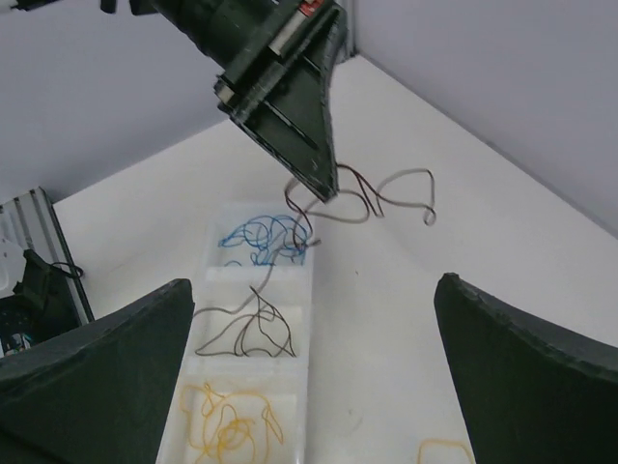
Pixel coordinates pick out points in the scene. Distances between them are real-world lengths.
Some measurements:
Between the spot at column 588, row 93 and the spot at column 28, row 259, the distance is 31 in.
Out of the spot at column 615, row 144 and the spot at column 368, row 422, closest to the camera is the spot at column 368, row 422.
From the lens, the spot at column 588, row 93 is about 22 in away.
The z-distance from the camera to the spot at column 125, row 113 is 31 in.
